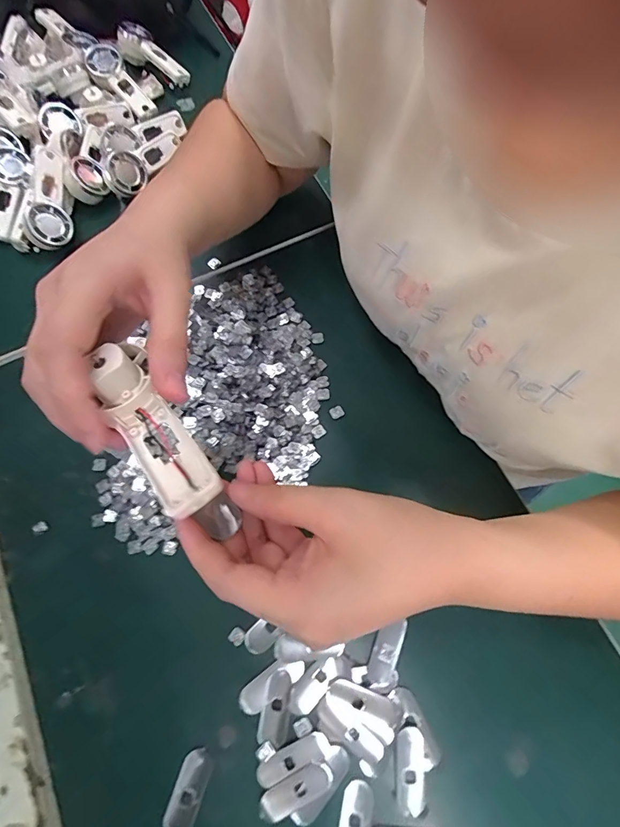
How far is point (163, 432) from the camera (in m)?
0.17
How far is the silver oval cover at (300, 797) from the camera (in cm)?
27.7
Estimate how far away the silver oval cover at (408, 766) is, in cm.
27.9
